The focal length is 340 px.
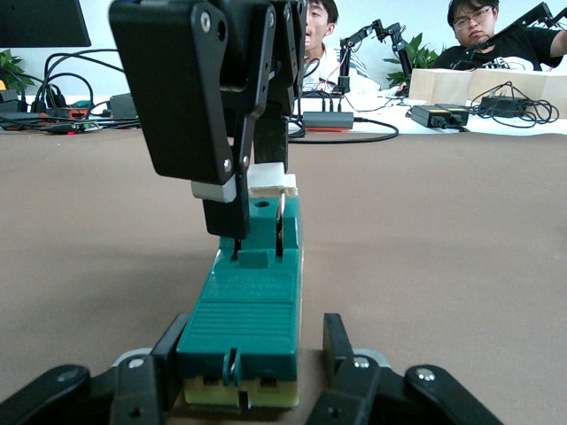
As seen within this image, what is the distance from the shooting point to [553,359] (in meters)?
0.15

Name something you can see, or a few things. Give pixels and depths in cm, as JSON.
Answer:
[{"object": "load switch", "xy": [244, 310], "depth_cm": 14.1}]

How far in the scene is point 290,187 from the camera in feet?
0.67

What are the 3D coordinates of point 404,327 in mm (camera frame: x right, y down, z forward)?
(60, 56, 172)

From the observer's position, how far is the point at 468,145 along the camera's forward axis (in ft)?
1.67

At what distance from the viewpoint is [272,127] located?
21.4cm

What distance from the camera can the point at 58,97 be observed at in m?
0.74

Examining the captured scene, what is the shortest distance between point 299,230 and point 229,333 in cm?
7.4

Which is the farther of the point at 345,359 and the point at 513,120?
the point at 513,120

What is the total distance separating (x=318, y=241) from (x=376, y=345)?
0.10 metres

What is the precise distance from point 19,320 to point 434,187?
0.35 m

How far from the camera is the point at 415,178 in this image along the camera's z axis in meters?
0.38

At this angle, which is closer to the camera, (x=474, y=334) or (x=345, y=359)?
(x=345, y=359)

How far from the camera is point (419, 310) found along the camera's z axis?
18.3 cm

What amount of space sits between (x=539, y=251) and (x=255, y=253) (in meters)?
0.20

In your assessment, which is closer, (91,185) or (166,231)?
(166,231)

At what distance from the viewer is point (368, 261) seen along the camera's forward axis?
0.745 ft

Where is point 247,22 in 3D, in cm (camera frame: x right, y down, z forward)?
(-1.5, -7.5, 13.2)
